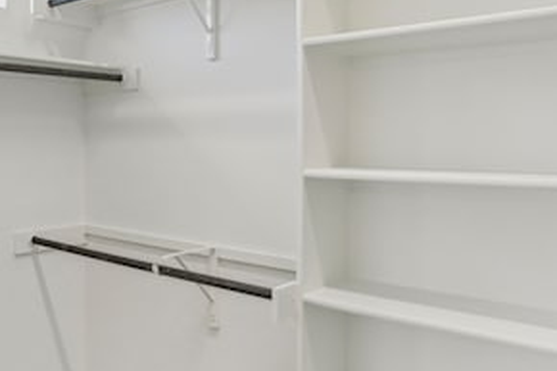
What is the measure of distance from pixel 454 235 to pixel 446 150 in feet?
0.74

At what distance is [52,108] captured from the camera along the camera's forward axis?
2.39 metres

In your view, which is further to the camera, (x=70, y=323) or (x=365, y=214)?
(x=70, y=323)

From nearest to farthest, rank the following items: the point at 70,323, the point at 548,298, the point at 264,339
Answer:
the point at 548,298, the point at 264,339, the point at 70,323

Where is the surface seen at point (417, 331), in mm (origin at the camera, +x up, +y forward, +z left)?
(-396, 1759, -370)

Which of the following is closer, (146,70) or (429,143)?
(429,143)

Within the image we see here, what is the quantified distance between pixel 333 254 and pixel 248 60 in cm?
71

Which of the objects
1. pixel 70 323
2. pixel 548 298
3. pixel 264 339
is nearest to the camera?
pixel 548 298

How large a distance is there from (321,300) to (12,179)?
1.39 m

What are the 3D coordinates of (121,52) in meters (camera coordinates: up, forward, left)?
(0.55, 2.36, 0.65)

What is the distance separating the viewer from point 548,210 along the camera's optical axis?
1.57 meters

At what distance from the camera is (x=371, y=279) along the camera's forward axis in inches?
71.3

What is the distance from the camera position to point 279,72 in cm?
196

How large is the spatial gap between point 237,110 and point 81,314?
124 centimetres

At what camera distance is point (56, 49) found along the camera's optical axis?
238 cm

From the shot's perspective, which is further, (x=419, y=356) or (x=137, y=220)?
(x=137, y=220)

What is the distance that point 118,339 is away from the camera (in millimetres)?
2499

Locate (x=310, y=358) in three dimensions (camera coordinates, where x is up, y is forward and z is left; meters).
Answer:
(-0.46, 1.68, -0.08)

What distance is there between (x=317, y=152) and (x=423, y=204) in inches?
12.8

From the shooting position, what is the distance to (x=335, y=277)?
1793mm

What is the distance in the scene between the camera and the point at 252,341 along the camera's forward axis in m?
2.11

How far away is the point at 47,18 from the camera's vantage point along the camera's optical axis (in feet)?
7.48

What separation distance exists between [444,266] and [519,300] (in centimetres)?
19
